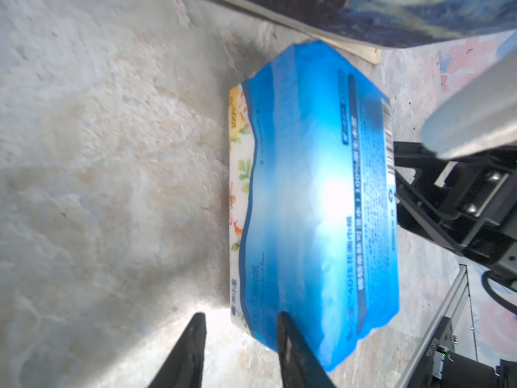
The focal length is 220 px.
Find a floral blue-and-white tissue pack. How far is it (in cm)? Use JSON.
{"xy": [314, 221], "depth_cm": 9.3}
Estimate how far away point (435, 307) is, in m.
0.388
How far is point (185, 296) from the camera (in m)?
0.123
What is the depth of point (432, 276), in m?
0.385
